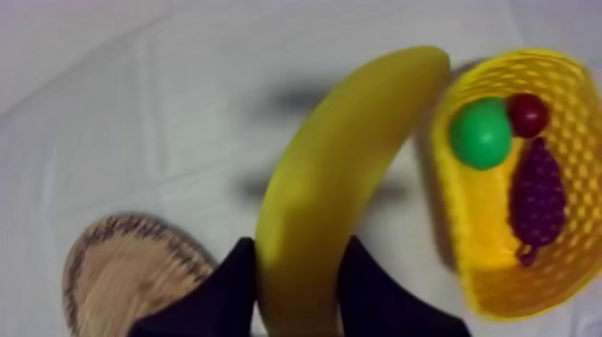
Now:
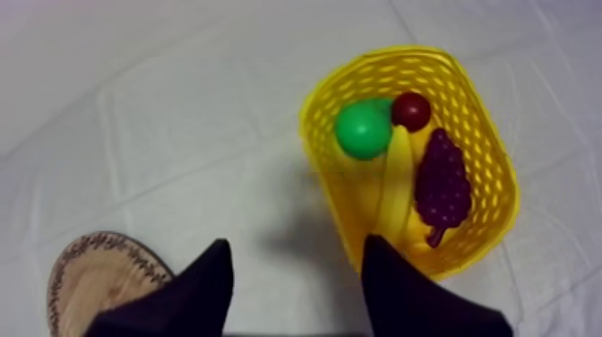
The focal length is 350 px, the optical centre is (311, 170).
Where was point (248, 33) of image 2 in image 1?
out of view
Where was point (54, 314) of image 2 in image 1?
[71, 303]
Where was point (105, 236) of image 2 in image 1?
[137, 222]
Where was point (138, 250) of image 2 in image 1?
[180, 243]
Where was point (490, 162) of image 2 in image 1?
[594, 188]
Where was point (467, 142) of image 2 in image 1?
[572, 161]
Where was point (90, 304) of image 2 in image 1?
[116, 296]
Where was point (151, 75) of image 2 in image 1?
[200, 23]
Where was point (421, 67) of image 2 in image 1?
[549, 72]
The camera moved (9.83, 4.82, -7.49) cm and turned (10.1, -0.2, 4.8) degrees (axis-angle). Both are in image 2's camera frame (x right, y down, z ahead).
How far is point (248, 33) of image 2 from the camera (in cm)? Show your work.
In image 1: out of view, so can't triangulate
Estimated depth: about 46.4 cm
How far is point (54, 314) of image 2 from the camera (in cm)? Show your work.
In image 1: (71, 303)
Lens distortion: too large to triangulate
Estimated depth: about 42.6 cm
